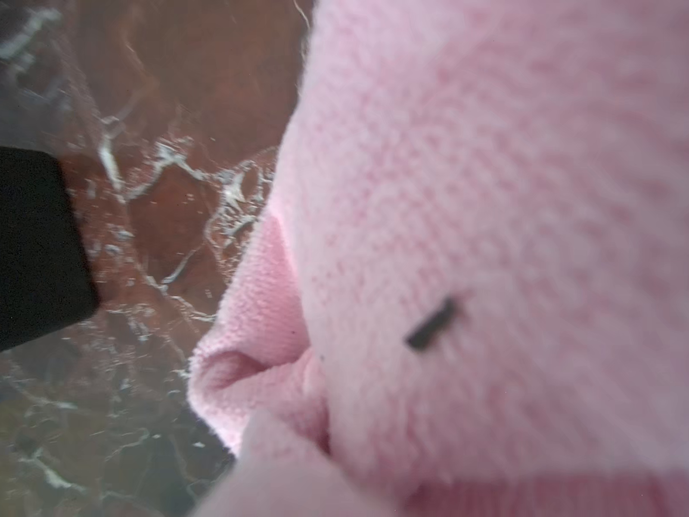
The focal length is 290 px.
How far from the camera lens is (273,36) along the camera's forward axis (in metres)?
0.191

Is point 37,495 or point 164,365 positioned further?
point 37,495

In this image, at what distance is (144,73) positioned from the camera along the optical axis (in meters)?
0.229

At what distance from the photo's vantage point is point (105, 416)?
1.062ft

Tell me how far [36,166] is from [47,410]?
0.268m

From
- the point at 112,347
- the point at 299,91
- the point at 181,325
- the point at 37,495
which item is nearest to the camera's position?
the point at 299,91

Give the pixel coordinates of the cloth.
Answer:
(490, 201)

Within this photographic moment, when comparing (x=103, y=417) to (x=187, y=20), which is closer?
(x=187, y=20)

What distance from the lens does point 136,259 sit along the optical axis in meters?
0.268

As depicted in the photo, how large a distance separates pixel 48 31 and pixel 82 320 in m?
0.230

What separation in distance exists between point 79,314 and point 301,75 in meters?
0.277

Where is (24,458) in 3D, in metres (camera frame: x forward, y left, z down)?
(0.392, 0.400, 0.235)

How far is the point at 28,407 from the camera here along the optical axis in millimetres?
368

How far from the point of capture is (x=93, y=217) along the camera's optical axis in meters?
0.276

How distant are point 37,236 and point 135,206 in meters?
0.081

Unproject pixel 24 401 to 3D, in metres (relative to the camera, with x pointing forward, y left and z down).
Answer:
(0.369, 0.378, 0.158)

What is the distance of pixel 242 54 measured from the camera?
200 millimetres

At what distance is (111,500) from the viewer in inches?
13.73
